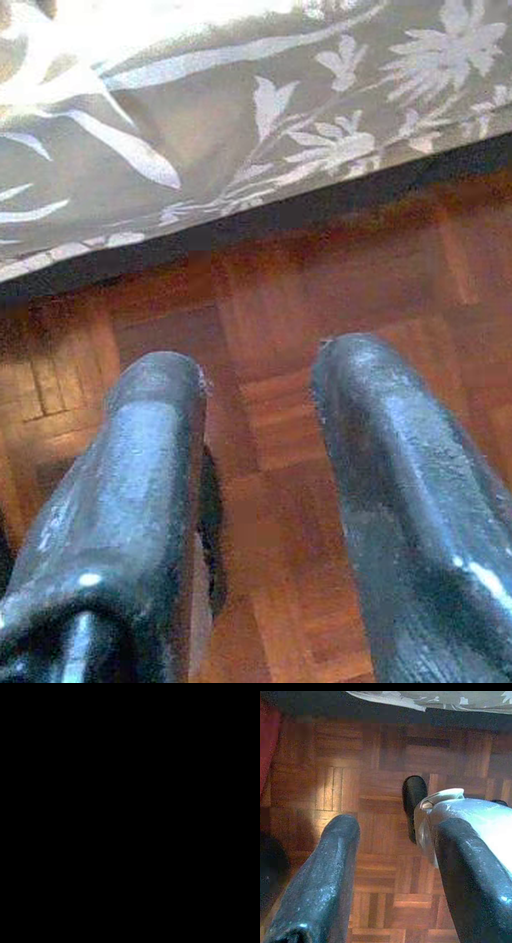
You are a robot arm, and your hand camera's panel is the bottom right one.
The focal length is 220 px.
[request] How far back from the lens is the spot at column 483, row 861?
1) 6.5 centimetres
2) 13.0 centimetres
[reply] 1
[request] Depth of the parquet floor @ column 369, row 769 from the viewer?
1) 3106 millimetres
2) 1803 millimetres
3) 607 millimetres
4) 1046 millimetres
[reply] 3
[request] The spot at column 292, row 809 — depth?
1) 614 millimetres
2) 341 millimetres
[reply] 1
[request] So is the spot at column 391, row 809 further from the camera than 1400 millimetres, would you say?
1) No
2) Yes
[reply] 1
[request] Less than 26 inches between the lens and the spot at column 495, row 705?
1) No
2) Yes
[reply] 2
